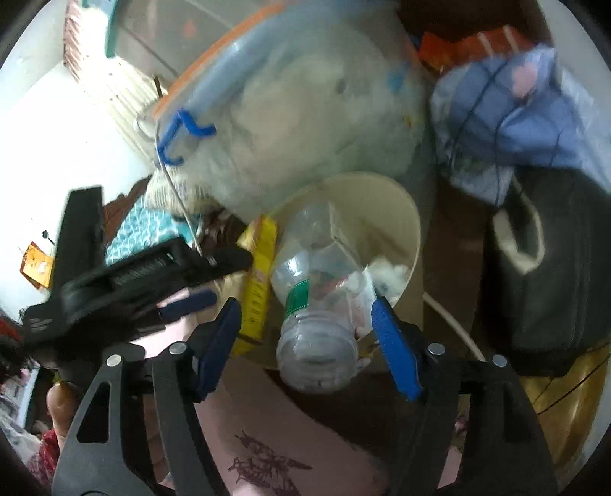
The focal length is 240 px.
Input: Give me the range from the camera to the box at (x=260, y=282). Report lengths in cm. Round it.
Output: Looks like 18 centimeters.
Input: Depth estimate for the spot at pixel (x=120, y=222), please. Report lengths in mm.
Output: 1766 millimeters or so.
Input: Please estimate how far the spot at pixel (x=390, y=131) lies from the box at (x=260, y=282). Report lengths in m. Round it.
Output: About 0.22 meters.
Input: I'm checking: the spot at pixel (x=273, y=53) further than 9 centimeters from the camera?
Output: yes
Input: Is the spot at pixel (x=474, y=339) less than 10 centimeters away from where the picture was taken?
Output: no
